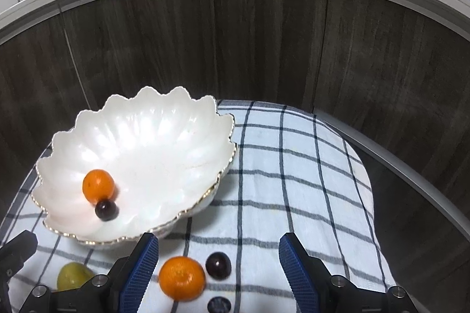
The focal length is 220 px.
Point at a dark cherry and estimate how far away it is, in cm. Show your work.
Position in the image: (218, 266)
Endpoints: (205, 268), (231, 263)
Size in pixels = sqrt((231 - 205)**2 + (268 - 263)**2) = 26 px
Real size ~ 2.5 cm
Distance from the camera = focal length * real size / size in pixels = 220 * 2.5 / 26 = 21.2 cm
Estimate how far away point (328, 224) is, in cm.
23.6
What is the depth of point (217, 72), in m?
0.731
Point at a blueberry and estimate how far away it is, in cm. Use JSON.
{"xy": [218, 306], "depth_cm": 17.8}
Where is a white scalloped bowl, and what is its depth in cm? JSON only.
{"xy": [168, 150], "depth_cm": 34.0}
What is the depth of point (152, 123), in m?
0.360
